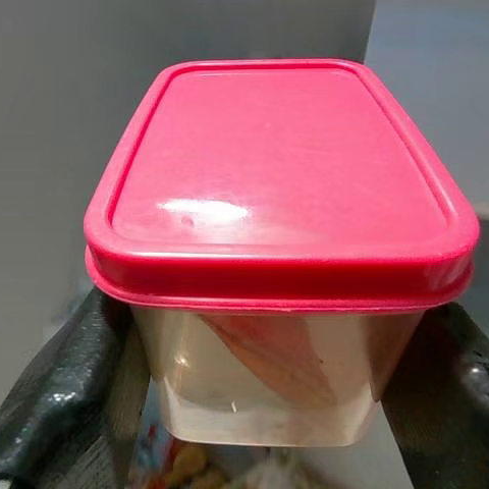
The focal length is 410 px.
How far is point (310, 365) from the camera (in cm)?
7.6
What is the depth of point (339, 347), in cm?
7.2
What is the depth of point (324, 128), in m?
0.087
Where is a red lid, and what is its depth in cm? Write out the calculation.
Position in the image: (267, 185)
Edges: (99, 185), (455, 185)
Size in the image = 455 - 99 = 356 px
Actual size ≈ 6.0 cm
Depth = focal length × actual size / size in the image = 410 × 6.0 / 356 = 6.9 cm
